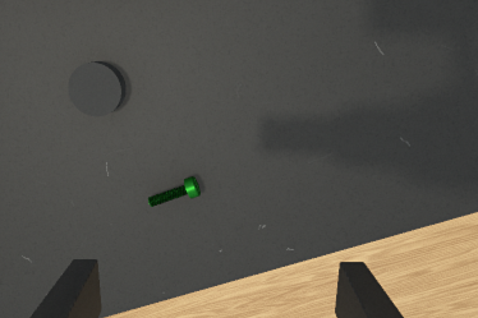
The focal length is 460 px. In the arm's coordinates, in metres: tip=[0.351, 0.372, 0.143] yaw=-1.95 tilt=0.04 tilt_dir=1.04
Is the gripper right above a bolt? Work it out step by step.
Bolt: at (177, 192)
Going straight down, the gripper lands at: (230, 133)
Gap right in the image ~ -0.037 m
Gap up in the image ~ -0.040 m
Image right, in the arm's axes = (cos(yaw), sin(yaw)) = (cos(-1.95), sin(-1.95)) = (-0.370, -0.929)
Image up, in the arm's axes = (-sin(yaw), cos(yaw)) = (0.929, -0.370)
Move = gap right * image right + gap up * image up = -0.037 * (-0.370, -0.929) + (-0.040) * (0.929, -0.370) = (-0.023, 0.049) m
Target = tip + move = (0.351, 0.372) + (-0.023, 0.049) = (0.328, 0.421) m
Distance to move = sqrt((-0.023)**2 + 0.049**2) = 0.054 m
Lined up (within 0.02 m)? 0.054 >= 0.02, so no
